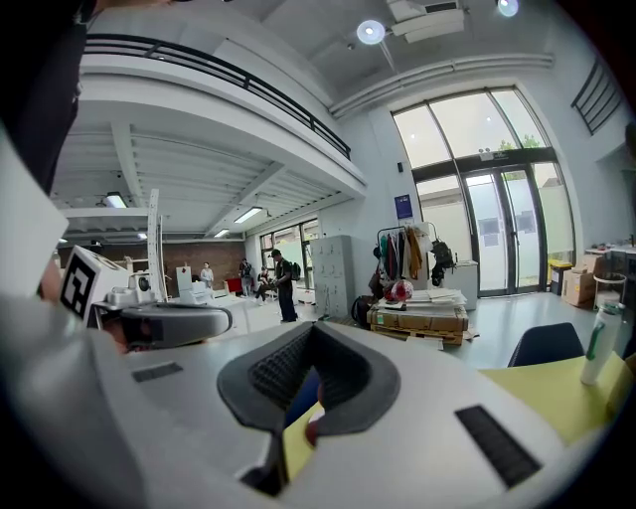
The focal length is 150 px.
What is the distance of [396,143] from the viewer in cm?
259.9

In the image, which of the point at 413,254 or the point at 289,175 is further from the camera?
the point at 289,175

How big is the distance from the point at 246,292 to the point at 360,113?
701.2 centimetres

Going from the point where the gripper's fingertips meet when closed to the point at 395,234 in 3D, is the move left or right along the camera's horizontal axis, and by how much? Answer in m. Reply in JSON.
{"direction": "right", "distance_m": 1.428}

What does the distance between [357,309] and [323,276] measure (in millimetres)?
1337

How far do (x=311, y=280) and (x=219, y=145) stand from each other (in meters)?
4.08

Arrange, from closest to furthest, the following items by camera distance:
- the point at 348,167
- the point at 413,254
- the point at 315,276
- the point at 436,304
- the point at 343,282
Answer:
the point at 436,304, the point at 413,254, the point at 348,167, the point at 343,282, the point at 315,276

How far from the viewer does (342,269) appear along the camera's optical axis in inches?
121.87

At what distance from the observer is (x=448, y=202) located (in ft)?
7.63

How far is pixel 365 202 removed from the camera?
3.16 m

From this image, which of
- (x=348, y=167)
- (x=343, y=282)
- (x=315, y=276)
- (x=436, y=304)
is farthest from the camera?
(x=315, y=276)

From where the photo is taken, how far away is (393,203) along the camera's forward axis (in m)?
2.78

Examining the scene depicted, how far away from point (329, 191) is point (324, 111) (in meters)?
2.10

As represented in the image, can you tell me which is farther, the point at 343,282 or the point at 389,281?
the point at 343,282

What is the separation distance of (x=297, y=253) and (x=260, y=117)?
13.256ft

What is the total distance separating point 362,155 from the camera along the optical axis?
10.183 feet

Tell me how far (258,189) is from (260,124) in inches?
46.64

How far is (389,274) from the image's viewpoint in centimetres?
237.8

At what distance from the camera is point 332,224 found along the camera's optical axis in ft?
12.31

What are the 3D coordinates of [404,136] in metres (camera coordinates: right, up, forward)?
(2.003, 2.602, 2.636)

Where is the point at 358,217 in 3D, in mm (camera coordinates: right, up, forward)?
(937, 765, 3294)

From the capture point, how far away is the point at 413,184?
8.161ft

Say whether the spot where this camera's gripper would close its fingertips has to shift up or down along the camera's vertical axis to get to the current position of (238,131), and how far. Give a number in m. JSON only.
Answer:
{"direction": "up", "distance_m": 1.151}

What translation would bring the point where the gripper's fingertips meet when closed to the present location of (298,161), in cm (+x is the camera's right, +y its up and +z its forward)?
(-22.2, 117.1, 160.2)

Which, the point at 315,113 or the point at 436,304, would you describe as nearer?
the point at 436,304

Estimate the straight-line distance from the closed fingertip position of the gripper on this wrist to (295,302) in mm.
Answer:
4640

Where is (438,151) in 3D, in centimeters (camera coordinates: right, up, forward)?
(252.5, 206.1, 225.8)
